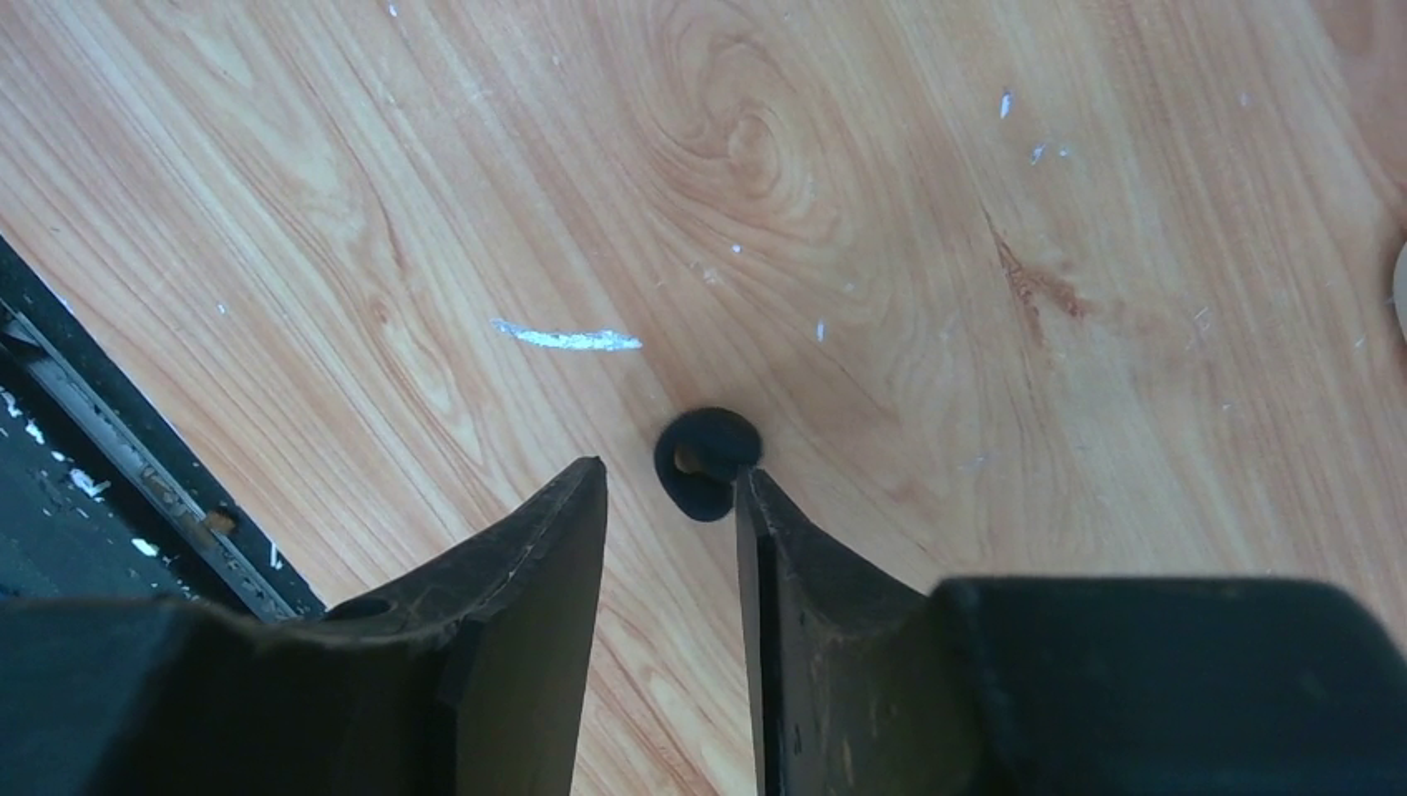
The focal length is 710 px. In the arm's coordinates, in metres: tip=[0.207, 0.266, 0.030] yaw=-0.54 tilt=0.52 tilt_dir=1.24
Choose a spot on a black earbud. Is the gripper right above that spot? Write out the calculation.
Black earbud: pixel (710, 440)
Where the gripper would land: (679, 446)
Error right in the picture ~ 0.008 m
Error up in the picture ~ 0.002 m
Picture right, in the arm's axes = (cos(yaw), sin(yaw)) = (cos(-0.54), sin(-0.54)) = (0.858, -0.514)
Picture up, in the arm's axes = (-sin(yaw), cos(yaw)) = (0.514, 0.858)
Move = error right * picture right + error up * picture up = 0.008 * (0.858, -0.514) + 0.002 * (0.514, 0.858) = (0.008, -0.002) m
Target = tip + move = (0.207, 0.266) + (0.008, -0.002) = (0.215, 0.264) m
Length of the move = sqrt(0.008**2 + (-0.002)**2) = 0.008 m
Lined up (within 0.02 m)? 0.008 < 0.02, so yes
